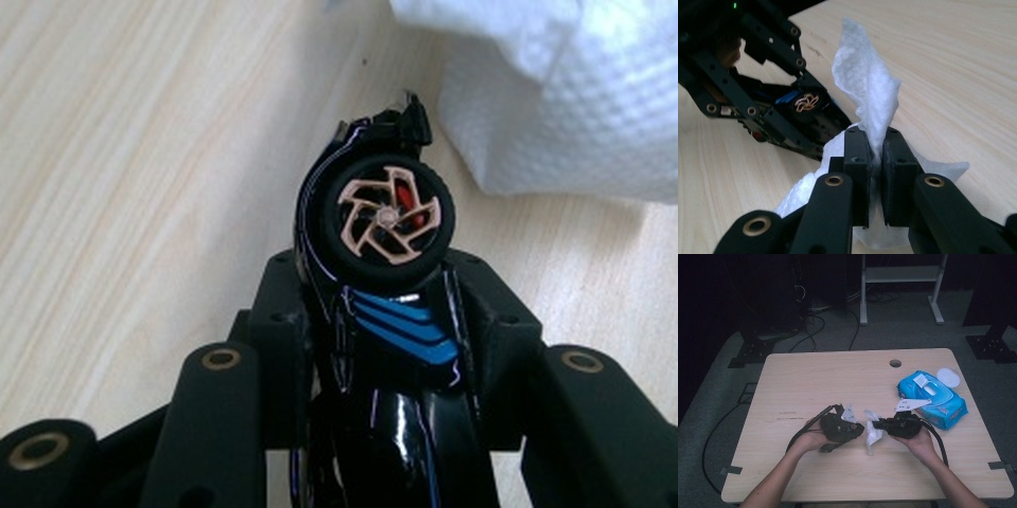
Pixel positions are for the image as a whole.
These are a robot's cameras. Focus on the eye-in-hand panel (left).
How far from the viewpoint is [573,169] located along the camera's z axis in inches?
4.44

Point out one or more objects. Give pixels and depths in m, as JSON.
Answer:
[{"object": "black toy car", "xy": [382, 227], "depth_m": 0.081}]

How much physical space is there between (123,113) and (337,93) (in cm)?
7.9

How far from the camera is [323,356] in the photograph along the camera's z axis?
8.0 cm

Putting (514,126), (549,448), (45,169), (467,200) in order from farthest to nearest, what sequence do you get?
(45,169) → (467,200) → (514,126) → (549,448)

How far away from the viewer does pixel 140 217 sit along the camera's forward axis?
156 mm

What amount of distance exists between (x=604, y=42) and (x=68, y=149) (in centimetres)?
17.0

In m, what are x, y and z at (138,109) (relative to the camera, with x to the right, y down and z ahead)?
(-0.074, -0.053, 0.167)

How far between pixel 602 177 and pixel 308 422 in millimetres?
91

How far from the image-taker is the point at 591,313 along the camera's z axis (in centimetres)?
13.2

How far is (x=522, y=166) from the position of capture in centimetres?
11.9

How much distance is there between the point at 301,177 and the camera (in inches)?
6.02

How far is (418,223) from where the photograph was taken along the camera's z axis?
0.271ft

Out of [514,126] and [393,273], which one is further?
[514,126]

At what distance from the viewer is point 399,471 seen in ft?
0.229

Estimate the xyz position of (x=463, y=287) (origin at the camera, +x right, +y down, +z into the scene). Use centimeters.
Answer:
(2.2, 0.6, 8.2)

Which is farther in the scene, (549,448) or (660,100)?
(660,100)

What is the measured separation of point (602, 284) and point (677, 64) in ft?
0.206
